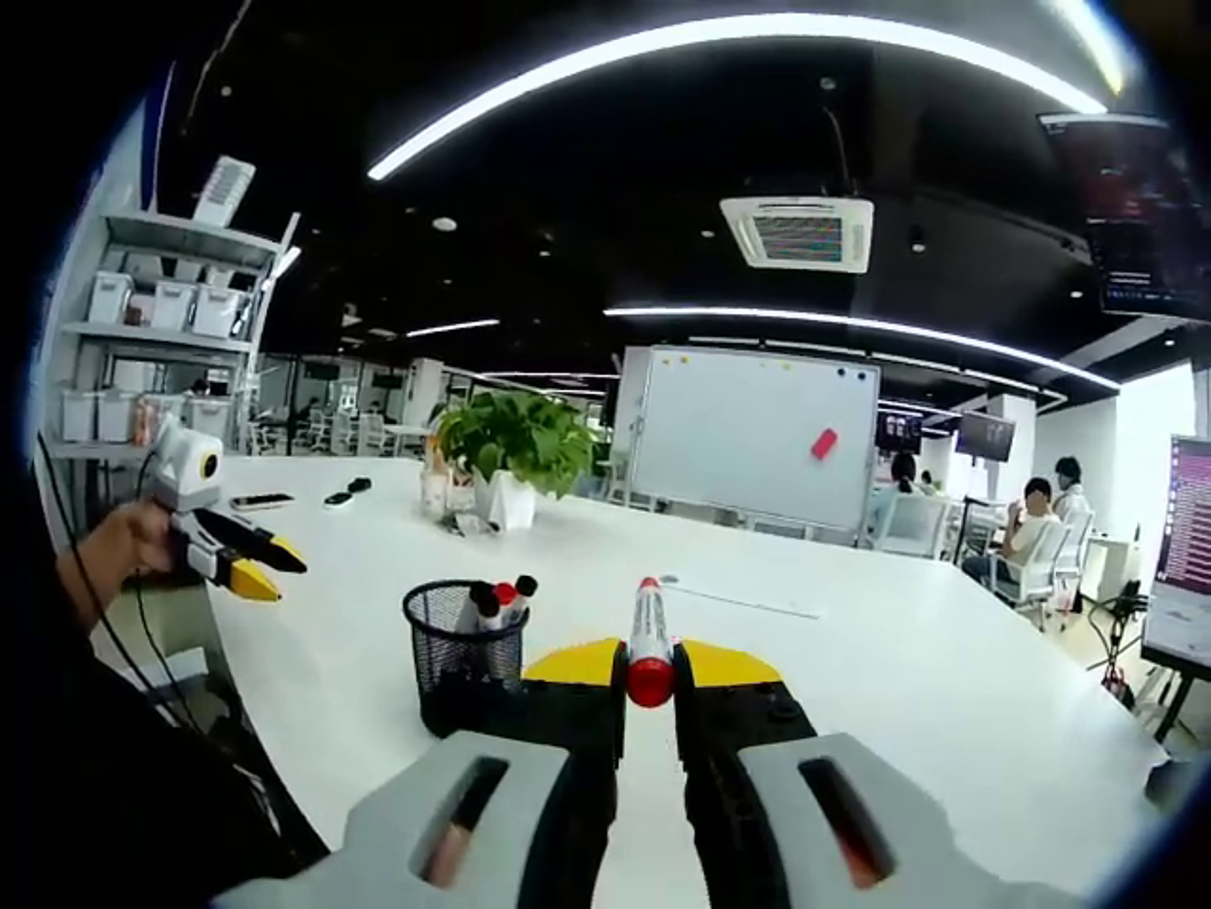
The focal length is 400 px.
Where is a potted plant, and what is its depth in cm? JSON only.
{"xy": [523, 444], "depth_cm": 75.6}
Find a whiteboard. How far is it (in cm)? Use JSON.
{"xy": [733, 425], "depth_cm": 143.4}
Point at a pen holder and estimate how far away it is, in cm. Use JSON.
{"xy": [468, 671], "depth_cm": 20.7}
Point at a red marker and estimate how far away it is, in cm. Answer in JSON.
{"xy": [649, 654], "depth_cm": 10.2}
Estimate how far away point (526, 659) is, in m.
0.343
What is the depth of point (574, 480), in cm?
88.8
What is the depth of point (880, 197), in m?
1.754
